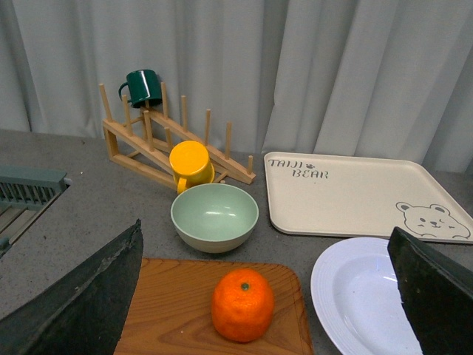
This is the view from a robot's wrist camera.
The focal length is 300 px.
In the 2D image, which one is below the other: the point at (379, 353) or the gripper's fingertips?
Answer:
The point at (379, 353).
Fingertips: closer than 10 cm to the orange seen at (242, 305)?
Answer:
No.
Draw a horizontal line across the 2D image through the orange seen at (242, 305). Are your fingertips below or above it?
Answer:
Above.
